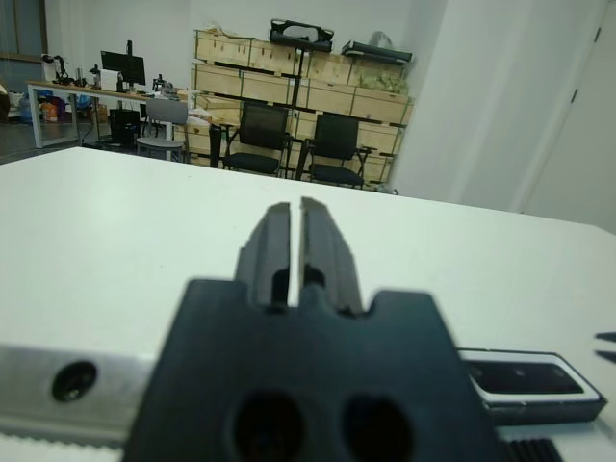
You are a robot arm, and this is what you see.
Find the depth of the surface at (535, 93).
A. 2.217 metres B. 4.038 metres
A
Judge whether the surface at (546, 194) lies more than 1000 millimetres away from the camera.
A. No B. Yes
B
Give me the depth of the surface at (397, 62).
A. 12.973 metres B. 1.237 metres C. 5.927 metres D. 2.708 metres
D
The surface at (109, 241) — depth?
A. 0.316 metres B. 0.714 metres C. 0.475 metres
A
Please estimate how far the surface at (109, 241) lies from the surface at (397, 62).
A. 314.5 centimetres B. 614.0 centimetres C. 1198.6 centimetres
A
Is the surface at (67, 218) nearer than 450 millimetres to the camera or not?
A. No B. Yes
B
